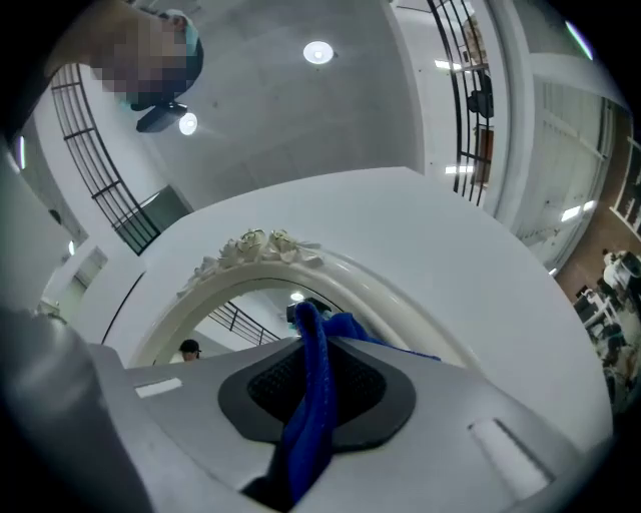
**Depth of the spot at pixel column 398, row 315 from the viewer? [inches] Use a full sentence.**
Looking through the camera, the spot at pixel column 398, row 315 is about 4.3 inches away.

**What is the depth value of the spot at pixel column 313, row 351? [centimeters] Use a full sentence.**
Relative to the camera, the spot at pixel column 313, row 351 sits at a depth of 8.3 centimeters.

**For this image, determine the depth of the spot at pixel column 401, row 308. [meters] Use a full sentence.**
Relative to the camera, the spot at pixel column 401, row 308 sits at a depth of 0.111 meters.

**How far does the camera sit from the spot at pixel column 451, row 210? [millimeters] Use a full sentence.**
In this image, the depth of the spot at pixel column 451, row 210 is roughly 256 millimeters.

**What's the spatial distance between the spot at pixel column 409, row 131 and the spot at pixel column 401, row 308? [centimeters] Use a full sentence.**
The segment joining the spot at pixel column 409, row 131 and the spot at pixel column 401, row 308 has a length of 406.8 centimeters.

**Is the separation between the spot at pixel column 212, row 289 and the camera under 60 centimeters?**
yes

